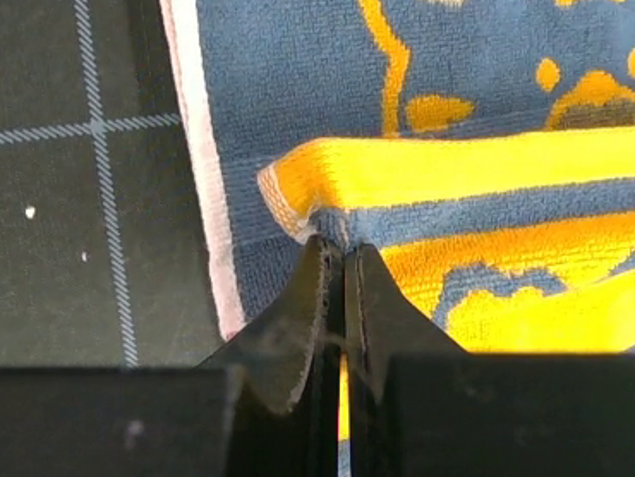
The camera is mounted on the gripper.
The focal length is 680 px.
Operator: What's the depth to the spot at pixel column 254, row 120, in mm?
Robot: That's 182 millimetres.
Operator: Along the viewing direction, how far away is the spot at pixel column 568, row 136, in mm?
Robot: I'd estimate 164 millimetres.
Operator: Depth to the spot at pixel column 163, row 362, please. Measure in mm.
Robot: Roughly 198 millimetres.
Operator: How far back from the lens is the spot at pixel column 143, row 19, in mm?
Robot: I'd say 173 millimetres.
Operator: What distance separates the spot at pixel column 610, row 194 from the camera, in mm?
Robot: 167 millimetres.
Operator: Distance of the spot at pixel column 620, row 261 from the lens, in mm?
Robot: About 166 millimetres from the camera.
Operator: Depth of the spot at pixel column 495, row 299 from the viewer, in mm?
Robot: The camera is 162 millimetres from the spot at pixel column 495, row 299.
